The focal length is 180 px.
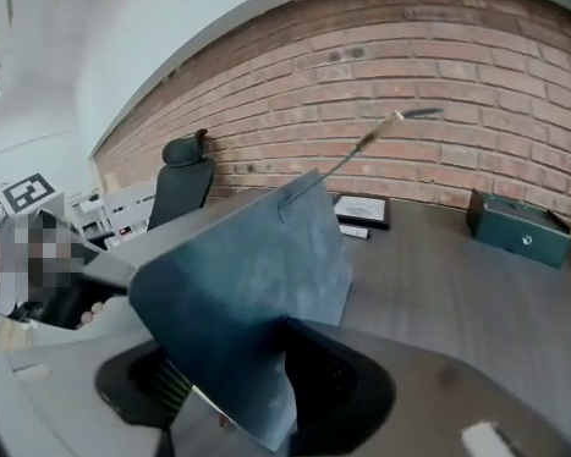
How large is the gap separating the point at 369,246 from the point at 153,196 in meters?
1.190

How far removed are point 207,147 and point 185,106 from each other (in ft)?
0.924

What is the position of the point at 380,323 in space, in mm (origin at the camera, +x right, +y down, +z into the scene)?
(108, 102, 186)

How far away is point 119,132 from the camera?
130.2 centimetres

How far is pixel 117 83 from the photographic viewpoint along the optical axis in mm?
798

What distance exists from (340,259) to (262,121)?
2.167 ft

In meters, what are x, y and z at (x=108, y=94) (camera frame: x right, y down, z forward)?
(-1.461, -1.211, 0.925)

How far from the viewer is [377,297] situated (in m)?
0.221

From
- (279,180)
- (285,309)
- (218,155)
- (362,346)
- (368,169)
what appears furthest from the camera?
(218,155)

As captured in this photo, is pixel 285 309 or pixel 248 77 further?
pixel 248 77

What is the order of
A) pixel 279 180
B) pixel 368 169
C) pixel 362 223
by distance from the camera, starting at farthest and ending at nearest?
pixel 279 180 > pixel 368 169 > pixel 362 223

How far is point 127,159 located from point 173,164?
1.234 meters

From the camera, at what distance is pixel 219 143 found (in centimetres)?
79.6

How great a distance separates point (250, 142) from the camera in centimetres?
72.0

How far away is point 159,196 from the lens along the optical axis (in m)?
0.840

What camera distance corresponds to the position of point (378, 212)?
0.449 meters

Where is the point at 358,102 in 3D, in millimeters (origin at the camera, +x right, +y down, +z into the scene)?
(233, -373, 492)

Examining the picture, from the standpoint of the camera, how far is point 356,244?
0.336 metres

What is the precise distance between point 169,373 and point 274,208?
0.359 ft

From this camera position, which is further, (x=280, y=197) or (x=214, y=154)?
(x=214, y=154)

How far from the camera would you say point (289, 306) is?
0.388ft

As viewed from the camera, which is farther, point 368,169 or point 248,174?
point 248,174

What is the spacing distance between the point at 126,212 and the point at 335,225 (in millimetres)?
1170
